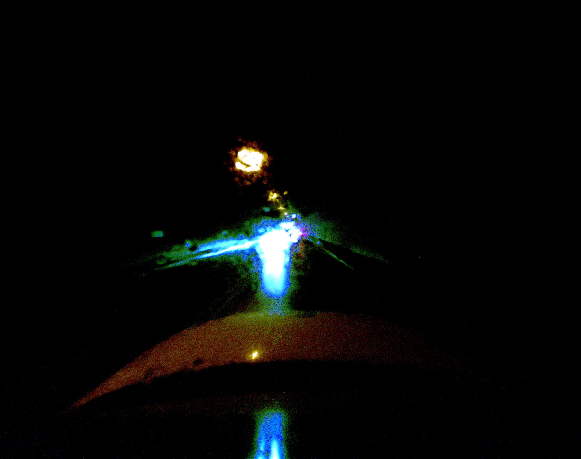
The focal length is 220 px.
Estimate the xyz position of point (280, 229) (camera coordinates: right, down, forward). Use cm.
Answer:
(-220, 17, 3347)

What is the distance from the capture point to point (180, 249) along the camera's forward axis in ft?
41.6

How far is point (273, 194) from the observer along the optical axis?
21.4 metres

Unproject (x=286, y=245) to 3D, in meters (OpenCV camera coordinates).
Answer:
(-1.10, 2.26, 28.67)

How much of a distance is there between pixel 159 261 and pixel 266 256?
5264 millimetres

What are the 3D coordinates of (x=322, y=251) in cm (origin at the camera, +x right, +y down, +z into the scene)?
(196, 159, 1519)

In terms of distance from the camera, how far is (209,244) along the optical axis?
647 inches

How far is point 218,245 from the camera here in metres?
18.5

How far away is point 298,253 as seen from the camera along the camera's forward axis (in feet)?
94.0

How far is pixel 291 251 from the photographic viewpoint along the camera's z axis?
93.8 ft

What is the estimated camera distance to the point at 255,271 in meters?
8.01

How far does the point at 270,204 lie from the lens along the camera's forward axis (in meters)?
30.6

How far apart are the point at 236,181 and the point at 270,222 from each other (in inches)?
2240

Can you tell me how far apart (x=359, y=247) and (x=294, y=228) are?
17.3m

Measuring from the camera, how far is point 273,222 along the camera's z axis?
7224 centimetres
